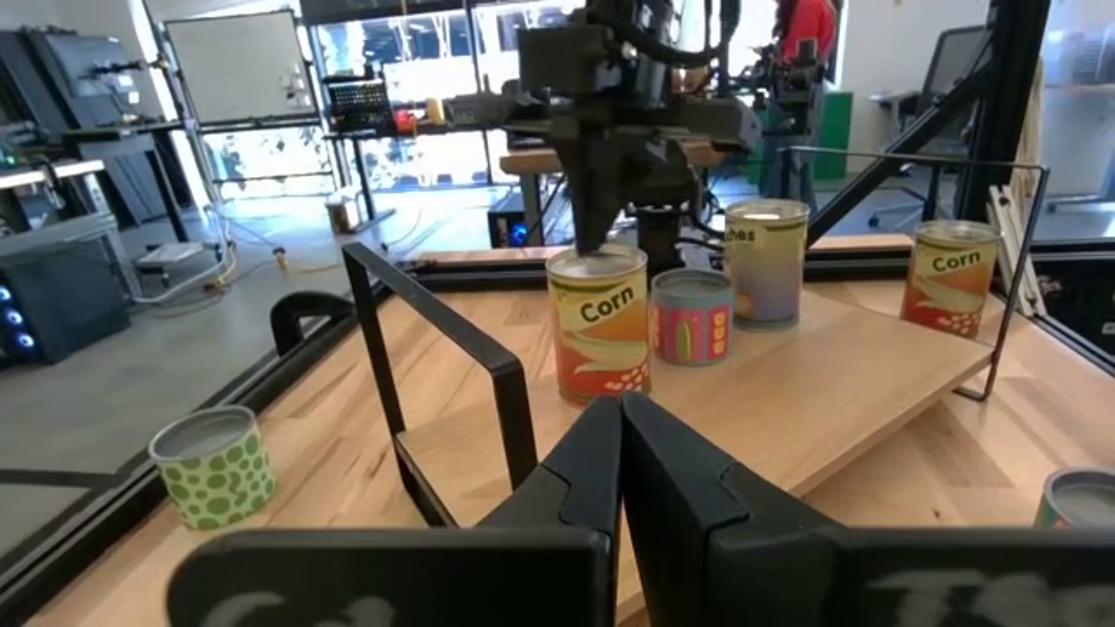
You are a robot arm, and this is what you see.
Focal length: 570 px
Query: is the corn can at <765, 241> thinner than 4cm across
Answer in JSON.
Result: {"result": false}
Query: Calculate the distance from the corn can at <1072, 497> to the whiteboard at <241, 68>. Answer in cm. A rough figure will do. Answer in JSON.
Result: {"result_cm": 438}
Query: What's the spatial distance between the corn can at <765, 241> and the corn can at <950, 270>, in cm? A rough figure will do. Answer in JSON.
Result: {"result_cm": 18}
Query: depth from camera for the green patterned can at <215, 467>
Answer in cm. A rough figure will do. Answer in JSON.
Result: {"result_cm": 36}
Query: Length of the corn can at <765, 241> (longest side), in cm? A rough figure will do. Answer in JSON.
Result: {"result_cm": 10}
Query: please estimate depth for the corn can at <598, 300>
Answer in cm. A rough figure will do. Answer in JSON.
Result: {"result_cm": 36}
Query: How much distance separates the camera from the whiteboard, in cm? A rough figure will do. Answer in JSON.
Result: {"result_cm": 358}
